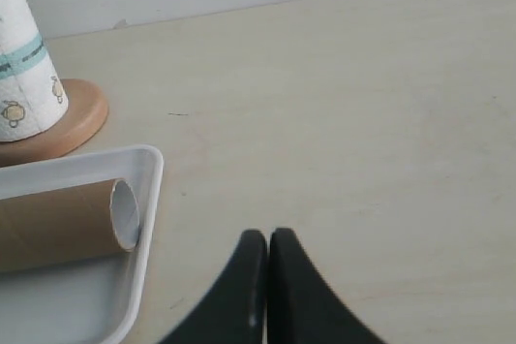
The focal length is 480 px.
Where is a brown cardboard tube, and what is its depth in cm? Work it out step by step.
Location: (41, 229)
Endpoints: (41, 192), (54, 265)
Span in pixels = sqrt((54 - 41)^2 + (265 - 192)^2) = 74 px
Physical span: about 4.9 cm
Depth = focal length * physical span / span in pixels = 480 * 4.9 / 74 = 31.8 cm
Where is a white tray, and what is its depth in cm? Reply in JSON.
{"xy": [50, 312], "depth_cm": 31.5}
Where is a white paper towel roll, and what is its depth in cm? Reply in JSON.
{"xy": [1, 48], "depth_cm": 38.7}
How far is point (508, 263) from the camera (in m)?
0.29
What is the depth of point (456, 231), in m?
0.32
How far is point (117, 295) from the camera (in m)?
0.32
